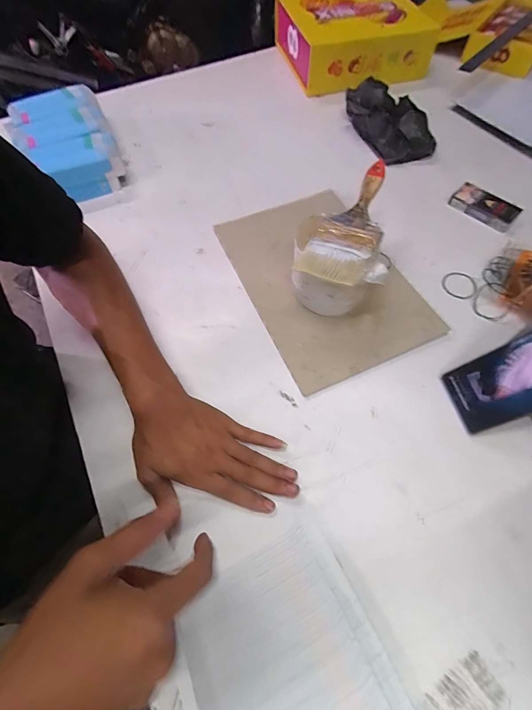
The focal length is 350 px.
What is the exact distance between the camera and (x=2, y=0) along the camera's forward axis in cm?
140.1

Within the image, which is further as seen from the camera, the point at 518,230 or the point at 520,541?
the point at 518,230

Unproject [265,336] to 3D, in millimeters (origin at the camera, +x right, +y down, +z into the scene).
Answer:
(0, -24, 449)

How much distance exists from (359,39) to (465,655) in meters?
0.969

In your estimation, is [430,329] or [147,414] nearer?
[147,414]

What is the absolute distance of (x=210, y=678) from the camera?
0.879 ft

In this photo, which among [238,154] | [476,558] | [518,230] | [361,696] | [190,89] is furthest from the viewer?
[190,89]

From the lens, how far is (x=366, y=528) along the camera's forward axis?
343 millimetres

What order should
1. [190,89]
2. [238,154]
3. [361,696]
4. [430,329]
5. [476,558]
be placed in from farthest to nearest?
[190,89], [238,154], [430,329], [476,558], [361,696]

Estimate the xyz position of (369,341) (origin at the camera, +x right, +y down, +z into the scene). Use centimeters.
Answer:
(13.0, -1.8, 43.5)

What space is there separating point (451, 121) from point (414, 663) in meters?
0.845

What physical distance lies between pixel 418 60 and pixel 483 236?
470 millimetres

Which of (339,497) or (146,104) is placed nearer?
(339,497)

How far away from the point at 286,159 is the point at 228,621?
705 millimetres

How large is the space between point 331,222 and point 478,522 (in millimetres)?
357

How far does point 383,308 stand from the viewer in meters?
0.455

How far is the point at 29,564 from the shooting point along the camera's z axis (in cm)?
36.1

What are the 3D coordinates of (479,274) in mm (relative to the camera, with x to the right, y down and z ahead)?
(294, -112, 476)

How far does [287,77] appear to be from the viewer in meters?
0.800

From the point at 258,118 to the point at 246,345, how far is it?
554 mm

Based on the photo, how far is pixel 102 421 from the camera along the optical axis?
40.2 centimetres

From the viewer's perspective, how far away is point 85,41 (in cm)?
151.1

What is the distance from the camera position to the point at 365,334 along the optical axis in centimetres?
44.0
